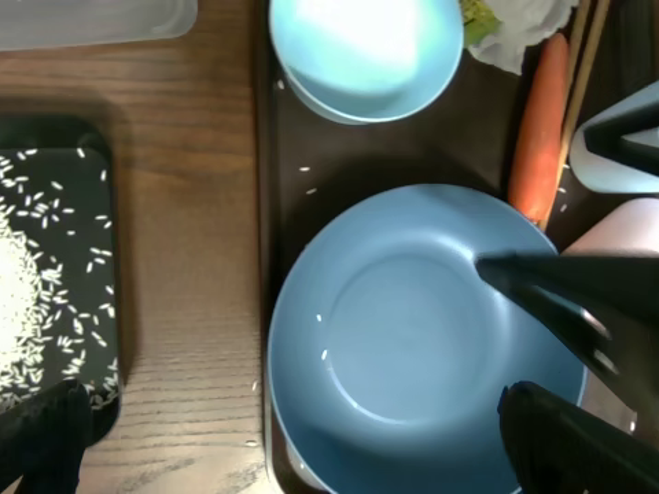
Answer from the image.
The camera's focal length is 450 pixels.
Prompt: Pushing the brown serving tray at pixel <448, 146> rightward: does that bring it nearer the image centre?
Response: no

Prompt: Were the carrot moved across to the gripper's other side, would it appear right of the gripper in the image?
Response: no

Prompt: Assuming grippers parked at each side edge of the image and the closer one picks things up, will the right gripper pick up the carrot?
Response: yes

